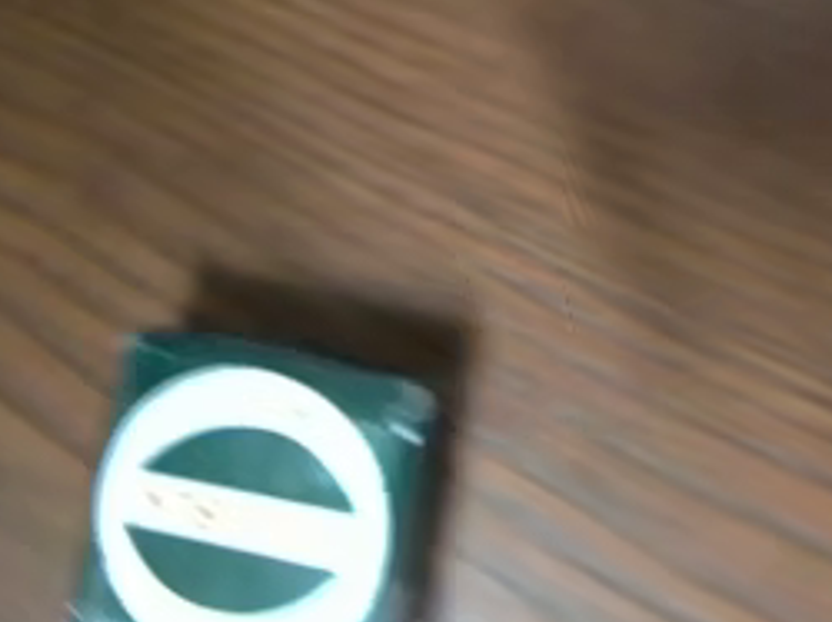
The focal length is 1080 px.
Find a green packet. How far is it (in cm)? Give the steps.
Location: (251, 573)
Endpoints: (99, 478), (422, 559)
Size in the image = sqrt((422 - 99)**2 + (559 - 478)**2) = 333 px
Actual size ~ 6.4 cm
Distance = focal length * actual size / size in the image = 1080 * 6.4 / 333 = 20.8 cm
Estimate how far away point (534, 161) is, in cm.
23.1
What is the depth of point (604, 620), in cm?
21.4
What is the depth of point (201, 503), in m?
0.205
